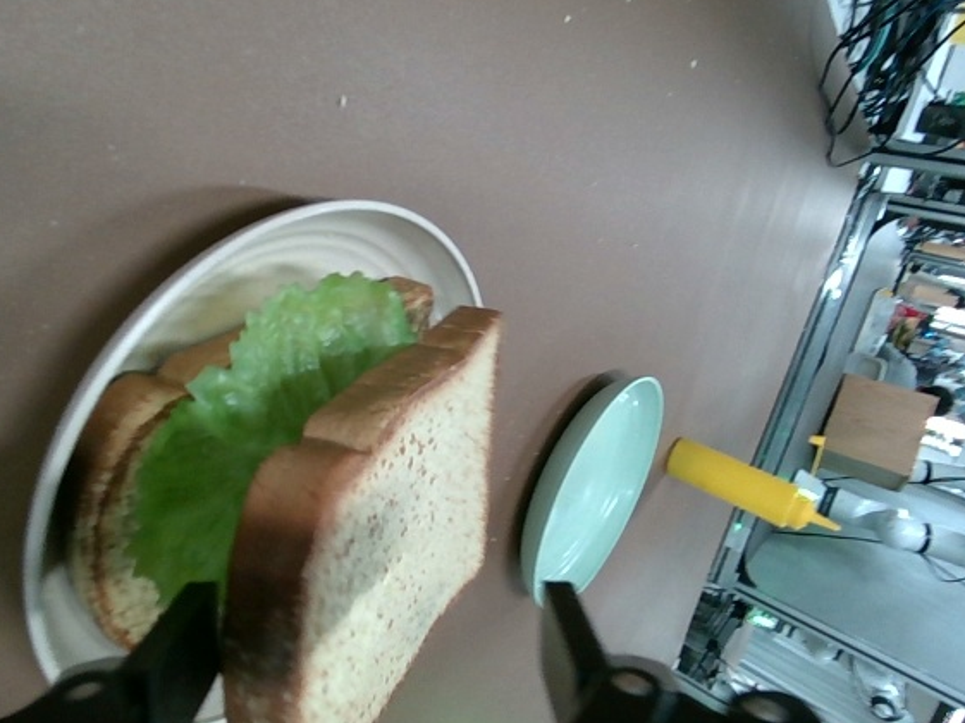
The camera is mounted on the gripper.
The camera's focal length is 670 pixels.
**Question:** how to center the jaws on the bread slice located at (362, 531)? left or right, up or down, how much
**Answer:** left 0.2 cm, up 2.9 cm

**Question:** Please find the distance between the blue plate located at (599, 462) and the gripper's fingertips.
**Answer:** 42.3 cm

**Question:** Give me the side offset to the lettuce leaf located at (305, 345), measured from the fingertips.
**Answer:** left 2.5 cm

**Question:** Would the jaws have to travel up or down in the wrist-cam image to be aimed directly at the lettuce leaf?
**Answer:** up

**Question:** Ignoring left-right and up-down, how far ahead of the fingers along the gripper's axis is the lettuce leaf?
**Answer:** 3.8 cm

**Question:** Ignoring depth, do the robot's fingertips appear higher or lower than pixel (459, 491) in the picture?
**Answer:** lower

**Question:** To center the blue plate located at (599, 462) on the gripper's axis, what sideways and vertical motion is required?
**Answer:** right 15.6 cm, down 6.2 cm

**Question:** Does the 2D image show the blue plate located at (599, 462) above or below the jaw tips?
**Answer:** above

